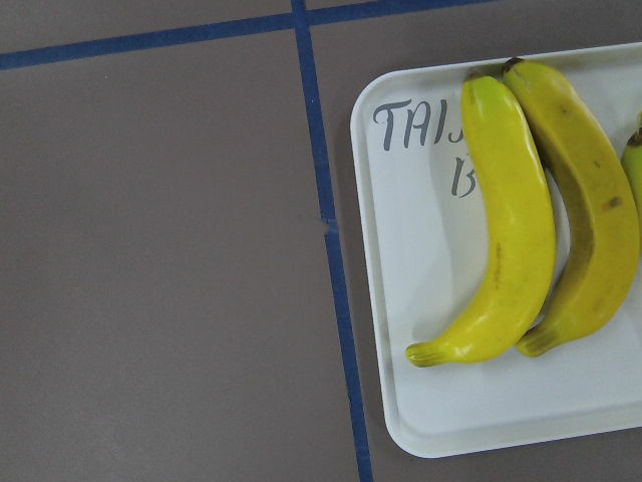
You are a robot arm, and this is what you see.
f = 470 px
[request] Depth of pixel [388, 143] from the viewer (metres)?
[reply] approximately 0.314 m
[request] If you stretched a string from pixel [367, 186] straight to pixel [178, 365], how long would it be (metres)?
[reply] approximately 0.182 m
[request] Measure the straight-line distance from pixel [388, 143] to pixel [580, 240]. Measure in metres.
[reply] approximately 0.144 m
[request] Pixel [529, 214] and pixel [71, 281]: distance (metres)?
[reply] approximately 0.304 m
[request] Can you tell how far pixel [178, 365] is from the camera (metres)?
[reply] approximately 0.329 m
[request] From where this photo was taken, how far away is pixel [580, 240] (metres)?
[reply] approximately 0.311 m
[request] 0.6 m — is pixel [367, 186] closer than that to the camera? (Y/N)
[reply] Y
